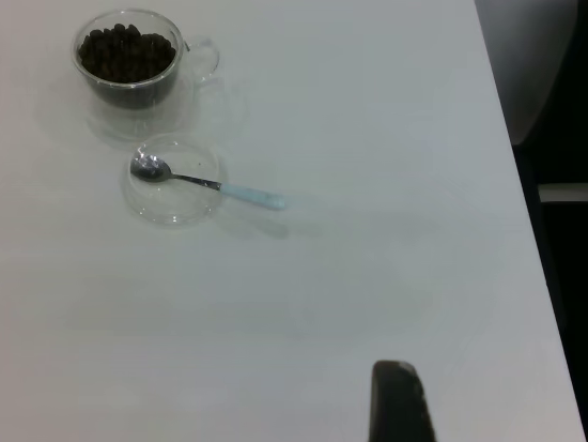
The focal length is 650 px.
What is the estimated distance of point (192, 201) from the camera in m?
0.54

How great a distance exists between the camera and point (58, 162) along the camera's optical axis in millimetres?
549

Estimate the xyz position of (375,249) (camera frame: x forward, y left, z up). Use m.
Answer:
(0.531, -0.067, -0.024)

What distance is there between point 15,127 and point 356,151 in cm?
29.8

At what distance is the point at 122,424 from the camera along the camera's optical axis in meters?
0.44

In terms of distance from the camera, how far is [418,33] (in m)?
0.66

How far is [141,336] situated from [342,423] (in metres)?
0.16

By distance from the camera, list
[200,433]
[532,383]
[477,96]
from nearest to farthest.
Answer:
[200,433] → [532,383] → [477,96]

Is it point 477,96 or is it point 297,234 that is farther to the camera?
point 477,96

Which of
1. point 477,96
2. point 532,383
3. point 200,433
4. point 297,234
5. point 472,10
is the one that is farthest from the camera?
point 472,10

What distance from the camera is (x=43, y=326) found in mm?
474

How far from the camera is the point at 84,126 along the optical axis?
571 millimetres

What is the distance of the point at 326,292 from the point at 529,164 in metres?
0.66

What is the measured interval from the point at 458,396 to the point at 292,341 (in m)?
0.12

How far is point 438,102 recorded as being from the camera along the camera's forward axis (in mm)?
618

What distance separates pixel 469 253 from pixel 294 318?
0.514 feet

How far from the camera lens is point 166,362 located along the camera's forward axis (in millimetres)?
469

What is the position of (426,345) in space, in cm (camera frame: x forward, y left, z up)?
(49.2, -9.9, -9.3)

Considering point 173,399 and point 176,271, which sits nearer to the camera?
point 173,399

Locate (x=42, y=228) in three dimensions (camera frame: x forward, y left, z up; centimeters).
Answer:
(51.5, 20.0, -0.6)

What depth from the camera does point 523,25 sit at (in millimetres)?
932

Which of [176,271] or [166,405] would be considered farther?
[176,271]

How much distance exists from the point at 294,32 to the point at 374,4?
0.310 feet
